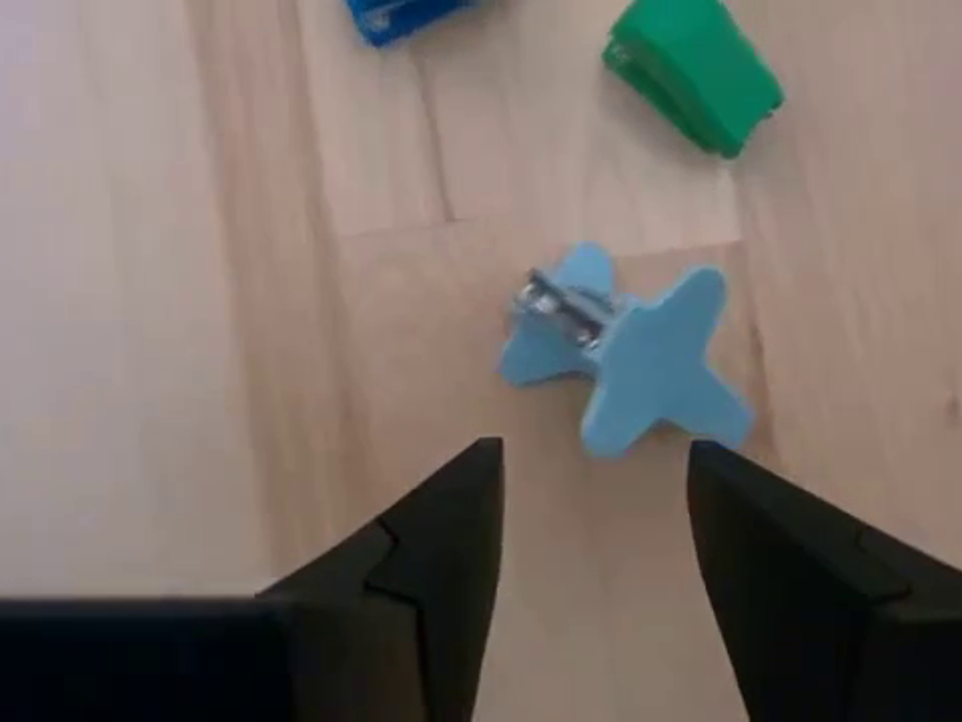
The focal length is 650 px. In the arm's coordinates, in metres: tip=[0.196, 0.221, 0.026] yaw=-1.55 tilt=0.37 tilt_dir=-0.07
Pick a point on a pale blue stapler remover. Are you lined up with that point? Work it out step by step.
Pale blue stapler remover: at (614, 337)
Spot straight below the gripper: (602, 465)
Gap right in the picture ≈ 0.000 m
Gap up in the picture ≈ 0.023 m
Picture right, in the arm's axes = (cos(yaw), sin(yaw)) = (cos(-1.55), sin(-1.55)) = (0.021, -1.000)
Picture up, in the arm's axes = (-sin(yaw), cos(yaw)) = (1.000, 0.021)
Move = gap right · picture right + gap up · picture up = 0.000 · (0.021, -1.000) + 0.023 · (1.000, 0.021) = (0.023, 0.000) m
New position = tip + move = (0.196, 0.221) + (0.023, 0.000) = (0.219, 0.221) m
Length of the move = √(0.023² + 0.000²) = 0.023 m
Lined up (within 0.02 m)? 0.023 ≥ 0.02, so no
